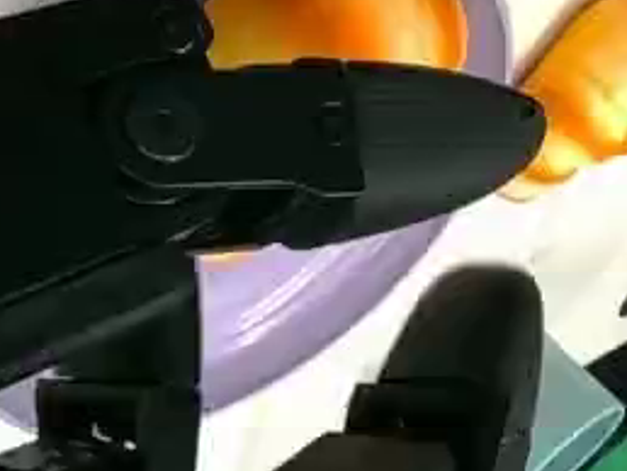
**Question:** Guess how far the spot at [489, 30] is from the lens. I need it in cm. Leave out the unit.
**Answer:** 31.2

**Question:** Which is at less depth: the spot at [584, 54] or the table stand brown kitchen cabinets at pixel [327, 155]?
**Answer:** Not in the image.

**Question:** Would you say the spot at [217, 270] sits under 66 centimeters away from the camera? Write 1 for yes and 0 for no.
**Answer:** 1

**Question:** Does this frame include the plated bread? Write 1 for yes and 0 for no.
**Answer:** 1

